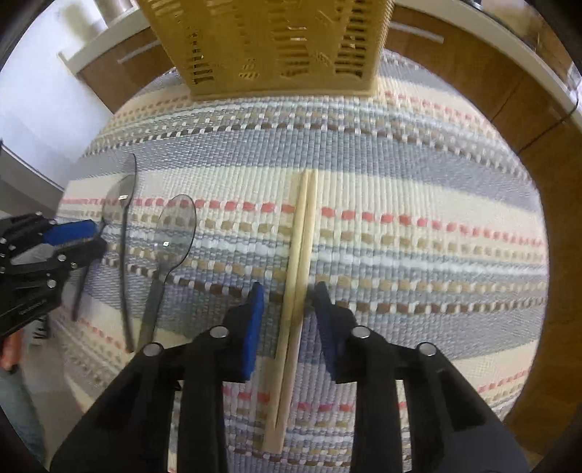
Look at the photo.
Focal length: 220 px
Operator: Work out how far the point at (269,47) is from the camera's viewpoint. No need to be exact. Reply in plain English.
Robot: That's 12 centimeters.
Operator: Tell me how far into the scene point (391,195) sits, measured from the camera. No need to be exact. Reply in plain English.
Robot: It's about 14 centimeters away.
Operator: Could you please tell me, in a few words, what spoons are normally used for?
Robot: Scooping, stirring or eating food
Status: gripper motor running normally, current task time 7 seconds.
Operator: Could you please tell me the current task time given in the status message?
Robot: 7 seconds
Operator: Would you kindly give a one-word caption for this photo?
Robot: Utensils
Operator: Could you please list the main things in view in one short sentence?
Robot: There are two thin wooden sticks, dark spoon-like utensils, a gold-coloured ribbed container, black grippers and a round striped surface.
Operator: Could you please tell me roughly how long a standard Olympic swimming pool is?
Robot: A standard Olympic swimming pool is 50 metres long.
